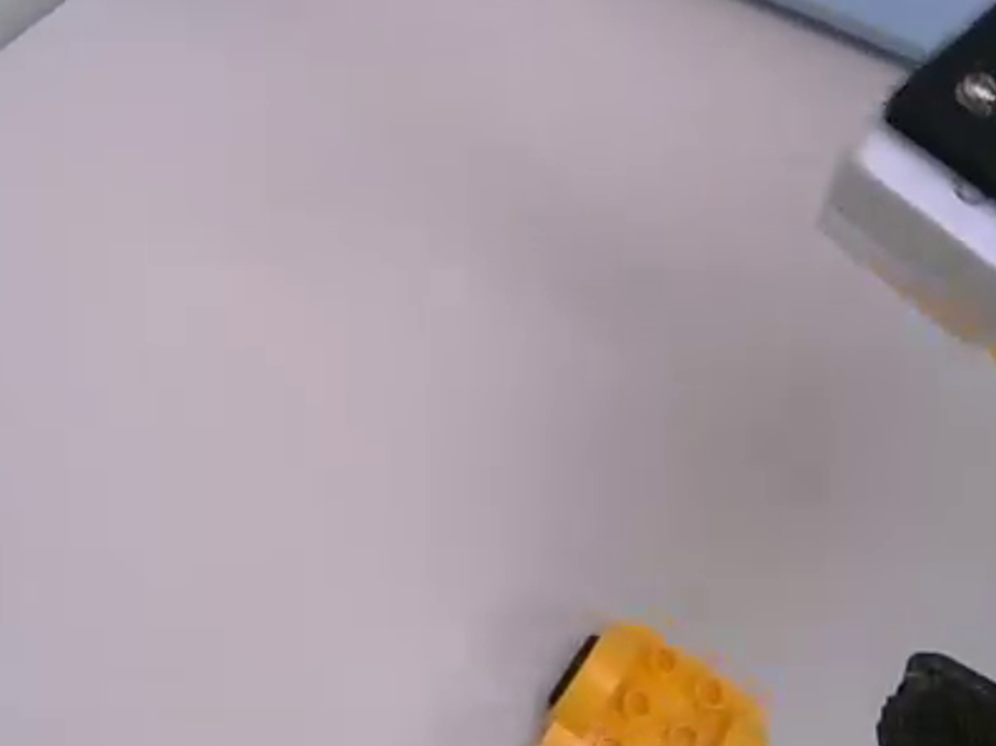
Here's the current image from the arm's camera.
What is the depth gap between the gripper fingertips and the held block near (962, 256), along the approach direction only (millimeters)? 79 millimeters.
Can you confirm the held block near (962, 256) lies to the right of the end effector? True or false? True.
